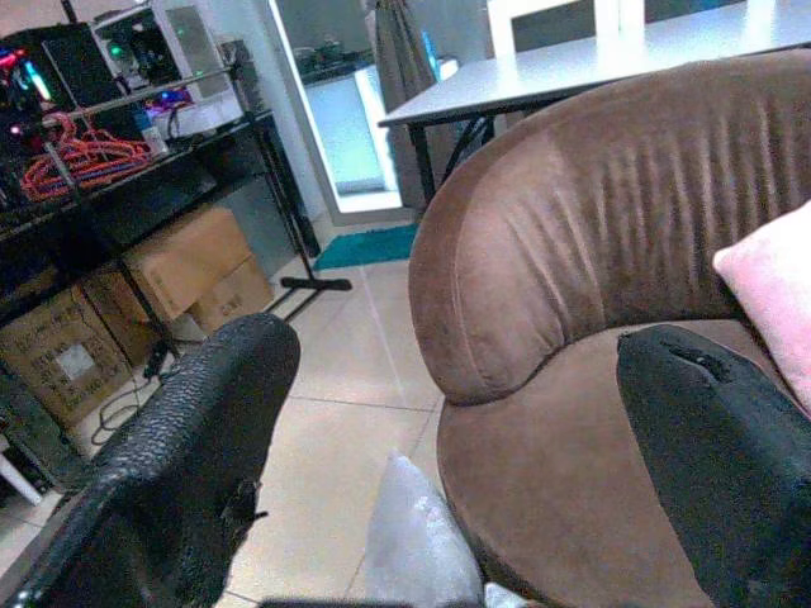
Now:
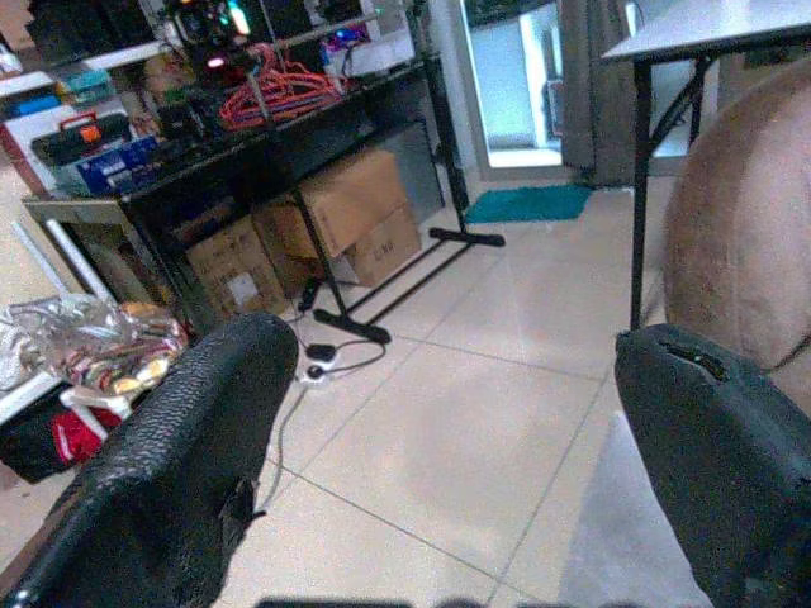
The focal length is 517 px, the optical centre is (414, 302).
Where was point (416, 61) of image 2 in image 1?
[243, 120]
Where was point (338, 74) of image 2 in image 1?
[164, 135]
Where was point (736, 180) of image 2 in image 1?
[456, 232]
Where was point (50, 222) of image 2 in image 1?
out of view
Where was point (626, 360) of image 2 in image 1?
on the gripper
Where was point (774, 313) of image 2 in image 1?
[502, 344]
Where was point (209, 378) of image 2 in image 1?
on the gripper
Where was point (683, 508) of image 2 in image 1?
on the gripper
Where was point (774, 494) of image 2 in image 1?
on the gripper
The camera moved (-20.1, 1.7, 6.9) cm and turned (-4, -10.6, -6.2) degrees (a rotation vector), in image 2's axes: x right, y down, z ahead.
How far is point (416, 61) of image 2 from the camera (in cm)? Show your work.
Match in image 1: (243, 120)
Lens distortion: small
With the camera's turn undone = (243, 120) rotated by (4, 10.6, 6.2) degrees = (363, 74)
Parallax in x = 363 - 416 = -53 px
Pixels from centre = 363 - 414 = -51 px
Depth = (focal length · move right - pixels from centre · move ahead) / parallax = (517 · (-20.1) - (-51) · 6.9) / (-53) = (-10391.7 - (-351.9)) / (-53) = -10039.8 / (-53) = 189.4 cm
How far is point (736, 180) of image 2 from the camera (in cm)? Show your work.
Match in image 1: (456, 232)
Lens distortion: small
With the camera's turn undone = (456, 232) rotated by (4, 10.6, 6.2) degrees = (566, 202)
Parallax in x = 566 - 736 = -170 px
Pixels from centre = 566 - 414 = 152 px
Depth = (focal length · move right - pixels from centre · move ahead) / parallax = (517 · (-20.1) - 152 · 6.9) / (-170) = (-10391.7 - 1048.8) / (-170) = -11440.5 / (-170) = 67.3 cm
